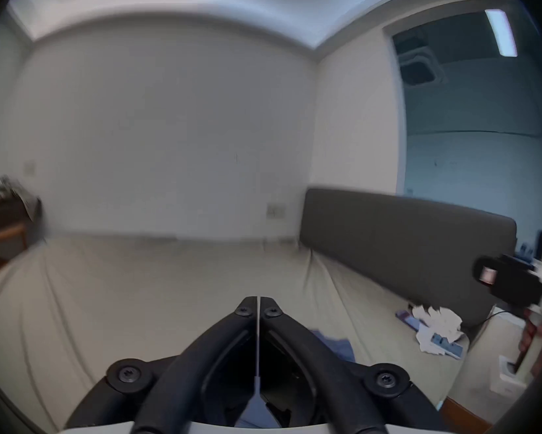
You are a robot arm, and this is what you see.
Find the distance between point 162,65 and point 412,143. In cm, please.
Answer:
393.2
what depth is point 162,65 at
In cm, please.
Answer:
92.3
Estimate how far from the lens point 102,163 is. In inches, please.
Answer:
35.0
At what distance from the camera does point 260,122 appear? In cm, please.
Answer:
137.1
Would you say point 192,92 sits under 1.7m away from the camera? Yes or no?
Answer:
yes
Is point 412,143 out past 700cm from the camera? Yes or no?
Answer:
no
